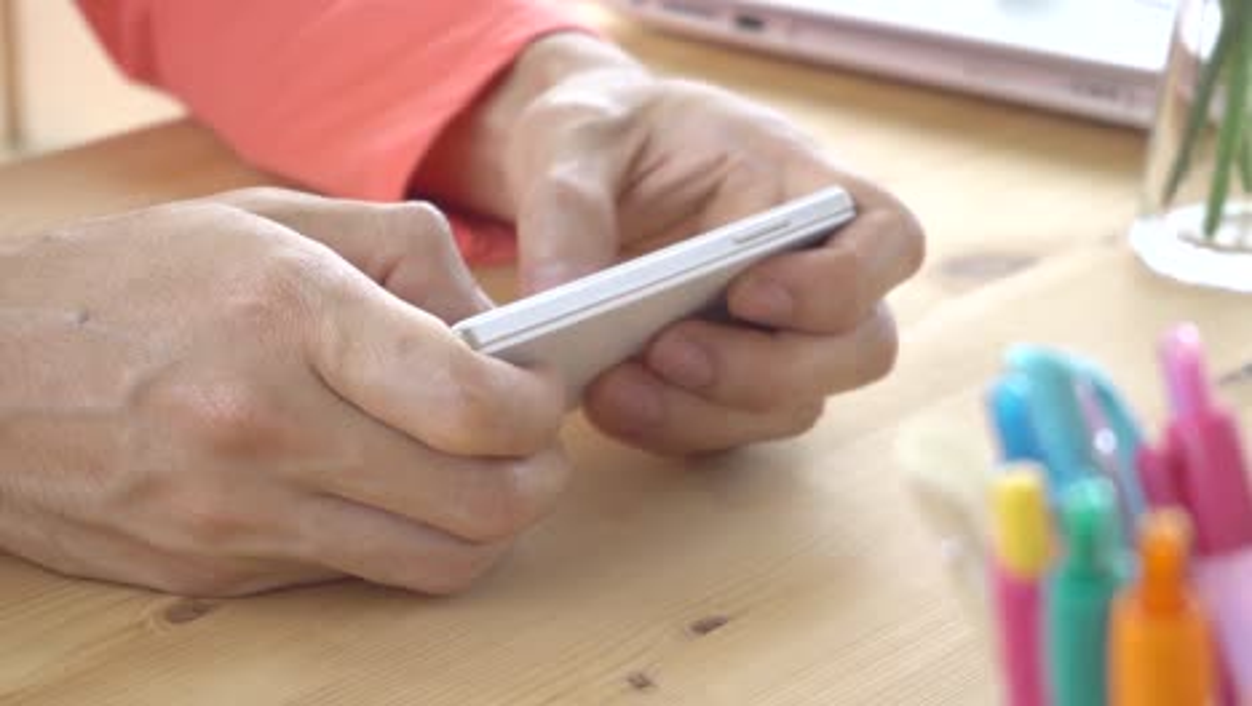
> Quick check: width of the yellow marker at (1020, 520)? Report lengths in millimeters. No need to be exact.
12 millimeters
> open gripper how much for the blue marker at (1055, 415)? Report lengths in millimeters. No need to be exact.
12 millimeters
> Calculate the distance from the blue marker at (1055, 415) to the yellow marker at (1020, 520). Report lengths in millimeters. No need to be exact.
40 millimeters
